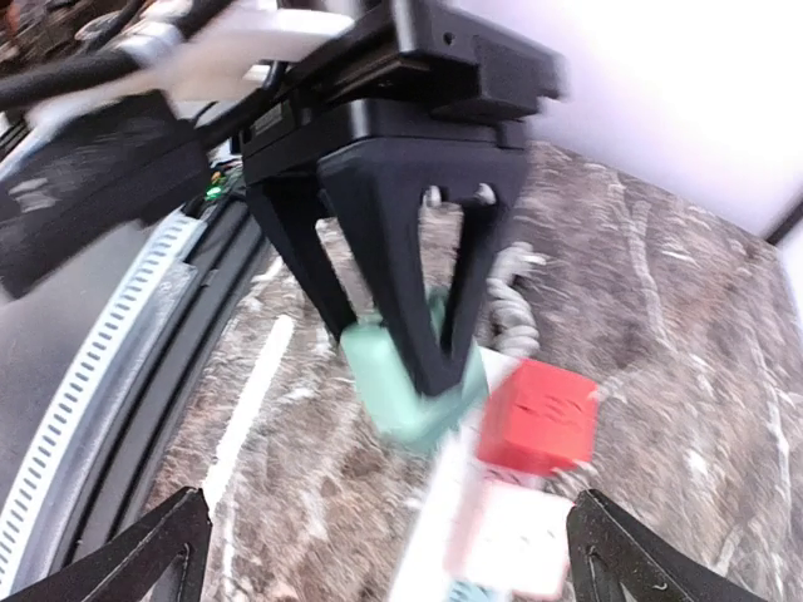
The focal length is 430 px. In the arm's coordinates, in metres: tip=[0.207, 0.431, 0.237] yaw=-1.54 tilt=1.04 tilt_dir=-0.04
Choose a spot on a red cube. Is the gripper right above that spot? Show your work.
Red cube: pixel (540, 420)
Going straight down, the gripper lands at: (352, 542)
Gap right in the picture: about 0.108 m
Gap up in the picture: about 0.067 m
Picture right, in the arm's axes = (cos(yaw), sin(yaw)) = (cos(-1.54), sin(-1.54)) = (0.031, -1.000)
Picture up, in the arm's axes = (-sin(yaw), cos(yaw)) = (1.000, 0.031)
Move = gap right * picture right + gap up * picture up = 0.108 * (0.031, -1.000) + 0.067 * (1.000, 0.031) = (0.070, -0.106) m
New position = tip + move = (0.207, 0.431) + (0.070, -0.106) = (0.277, 0.325) m
Distance to move = sqrt(0.070^2 + (-0.106)^2) = 0.127 m
Lined up (within 0.02 m)? 0.127 >= 0.02, so no
